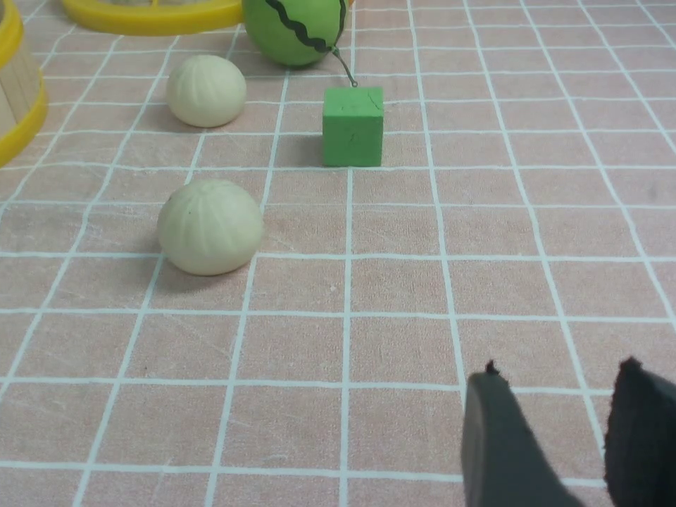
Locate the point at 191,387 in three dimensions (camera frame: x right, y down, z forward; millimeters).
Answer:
(-64, 59, 276)

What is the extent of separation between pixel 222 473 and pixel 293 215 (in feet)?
0.532

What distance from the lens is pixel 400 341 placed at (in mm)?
293

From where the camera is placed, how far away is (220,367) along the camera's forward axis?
0.284 m

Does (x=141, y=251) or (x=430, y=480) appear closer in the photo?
(x=430, y=480)

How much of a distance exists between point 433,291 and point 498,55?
0.883 feet

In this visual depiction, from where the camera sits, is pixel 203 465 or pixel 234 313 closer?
pixel 203 465

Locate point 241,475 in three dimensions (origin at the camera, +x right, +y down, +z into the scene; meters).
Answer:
(-0.038, 0.086, 0.245)

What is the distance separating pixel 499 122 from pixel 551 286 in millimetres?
157

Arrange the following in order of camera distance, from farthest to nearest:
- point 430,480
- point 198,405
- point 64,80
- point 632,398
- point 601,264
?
point 64,80
point 601,264
point 198,405
point 430,480
point 632,398

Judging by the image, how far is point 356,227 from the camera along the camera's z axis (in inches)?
14.00

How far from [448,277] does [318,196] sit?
0.097 m

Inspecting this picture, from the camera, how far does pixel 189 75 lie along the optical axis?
425 mm

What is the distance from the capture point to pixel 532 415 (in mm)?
264

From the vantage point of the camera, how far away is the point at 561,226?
35.3 centimetres

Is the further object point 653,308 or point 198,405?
point 653,308

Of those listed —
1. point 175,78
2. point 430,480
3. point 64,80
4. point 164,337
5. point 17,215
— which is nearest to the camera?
point 430,480

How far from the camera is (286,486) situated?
241mm

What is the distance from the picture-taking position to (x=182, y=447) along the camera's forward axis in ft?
0.835

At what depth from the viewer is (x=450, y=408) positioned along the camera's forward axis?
10.49 inches

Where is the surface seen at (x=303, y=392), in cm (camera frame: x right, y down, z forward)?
(-1.5, 6.0, 27.3)

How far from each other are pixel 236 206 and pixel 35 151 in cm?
18.8

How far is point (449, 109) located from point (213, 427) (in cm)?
28.7
